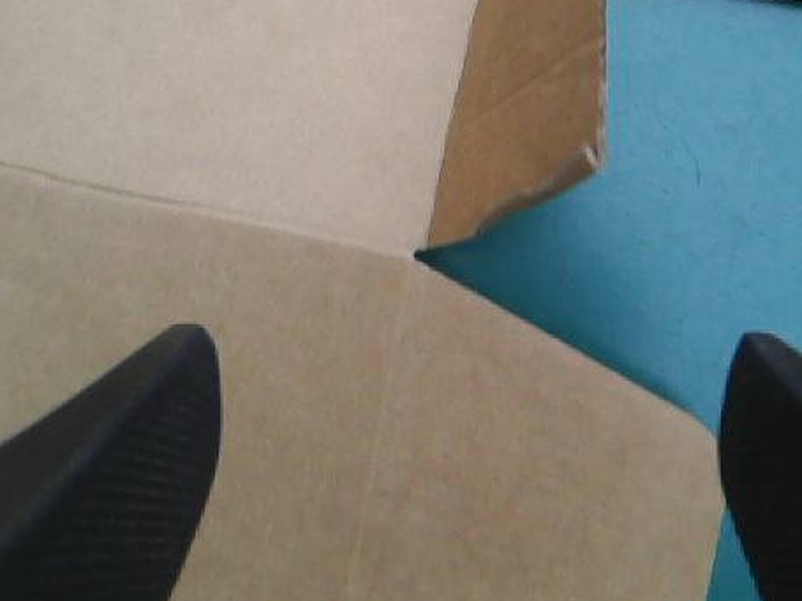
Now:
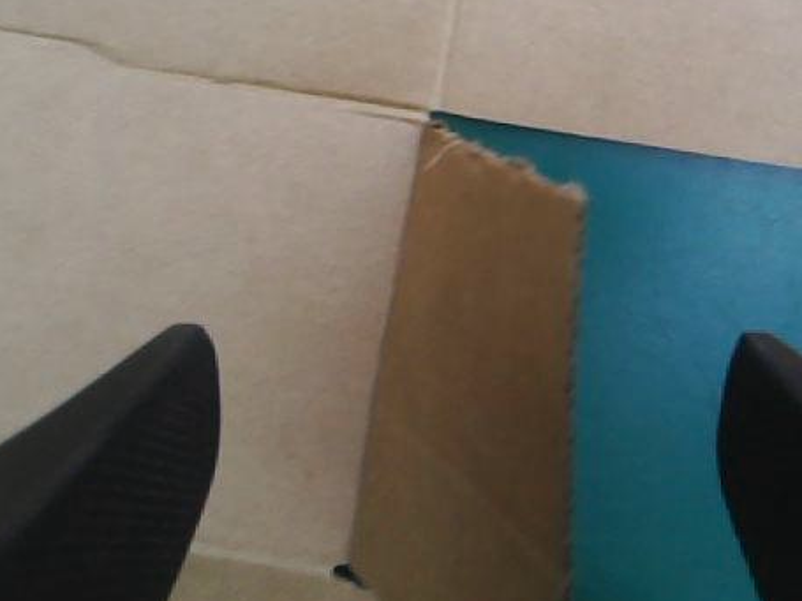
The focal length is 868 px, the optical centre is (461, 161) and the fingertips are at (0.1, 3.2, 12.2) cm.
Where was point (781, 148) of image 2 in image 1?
out of view
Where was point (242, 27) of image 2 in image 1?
out of view
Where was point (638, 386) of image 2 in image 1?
[643, 164]
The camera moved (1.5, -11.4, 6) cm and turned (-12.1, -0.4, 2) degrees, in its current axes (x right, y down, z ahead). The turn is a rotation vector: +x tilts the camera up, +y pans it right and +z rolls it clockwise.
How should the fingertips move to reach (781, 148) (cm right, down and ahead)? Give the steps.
In image 1: out of view, so can't triangulate
Depth ~ 19.3 cm
Right of the camera = (x - centre x) * depth / focal length = (781 - 461) * 19.3 / 868 = 7.1 cm
Down from the camera = (y - centre y) * depth / focal length = (148 - 161) * 19.3 / 868 = -0.3 cm
Offset = (right, down, depth) - fingertips = (7.1, -0.3, 19.3) - (0.1, 3.2, 12.2) = (7.0, -3.5, 7.1) cm
Between the fingers? no
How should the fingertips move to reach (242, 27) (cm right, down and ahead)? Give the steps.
In image 1: out of view, so can't triangulate
Depth ~ 19.6 cm
Right of the camera = (x - centre x) * depth / focal length = (242 - 461) * 19.6 / 868 = -4.9 cm
Down from the camera = (y - centre y) * depth / focal length = (27 - 161) * 19.6 / 868 = -3.0 cm
Offset = (right, down, depth) - fingertips = (-4.9, -3.0, 19.6) - (0.1, 3.2, 12.2) = (-5.0, -6.2, 7.4) cm
Between the fingers? no
